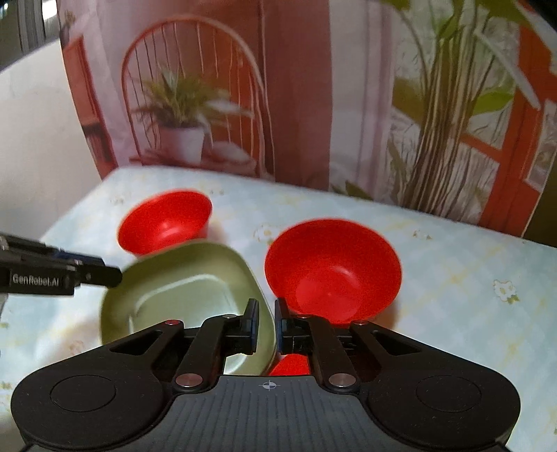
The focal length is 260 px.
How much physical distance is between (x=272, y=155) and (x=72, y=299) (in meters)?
0.411

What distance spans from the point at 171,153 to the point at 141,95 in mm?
171

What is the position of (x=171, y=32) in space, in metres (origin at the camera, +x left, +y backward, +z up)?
(0.183, -0.354, 0.403)

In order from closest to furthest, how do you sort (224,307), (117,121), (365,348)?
(365,348), (224,307), (117,121)

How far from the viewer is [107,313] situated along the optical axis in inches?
7.99

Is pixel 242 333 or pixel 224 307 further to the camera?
pixel 224 307

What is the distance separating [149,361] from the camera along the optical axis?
60 mm

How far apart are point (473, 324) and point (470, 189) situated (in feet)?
0.761

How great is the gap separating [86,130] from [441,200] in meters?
1.007

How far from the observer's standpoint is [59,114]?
666mm

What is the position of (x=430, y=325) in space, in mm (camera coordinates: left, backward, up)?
(-154, -202, -79)

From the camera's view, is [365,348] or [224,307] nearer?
[365,348]

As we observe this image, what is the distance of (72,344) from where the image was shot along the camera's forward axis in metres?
0.217

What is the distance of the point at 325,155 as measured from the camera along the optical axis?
419 mm

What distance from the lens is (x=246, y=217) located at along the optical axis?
350mm

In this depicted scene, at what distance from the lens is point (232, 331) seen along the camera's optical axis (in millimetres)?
93

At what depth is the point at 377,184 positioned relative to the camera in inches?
16.01

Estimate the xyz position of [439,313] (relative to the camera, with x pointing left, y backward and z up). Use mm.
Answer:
(-170, -209, -70)

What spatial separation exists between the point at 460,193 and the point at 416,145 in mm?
107

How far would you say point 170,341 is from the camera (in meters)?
0.074

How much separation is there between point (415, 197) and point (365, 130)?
14.0 cm

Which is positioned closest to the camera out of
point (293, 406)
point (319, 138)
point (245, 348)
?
point (293, 406)

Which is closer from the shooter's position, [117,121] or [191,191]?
[191,191]
